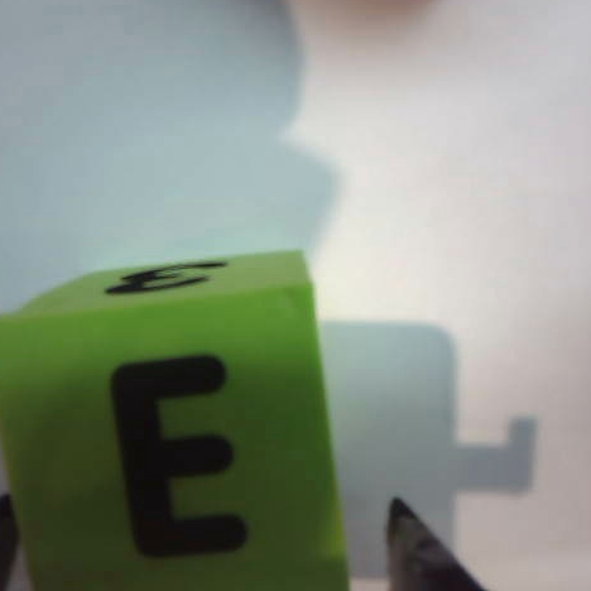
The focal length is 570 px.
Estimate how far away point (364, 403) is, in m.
0.134
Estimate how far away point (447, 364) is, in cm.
13.1
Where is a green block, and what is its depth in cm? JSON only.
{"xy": [157, 394], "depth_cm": 8.2}
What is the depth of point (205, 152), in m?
0.126
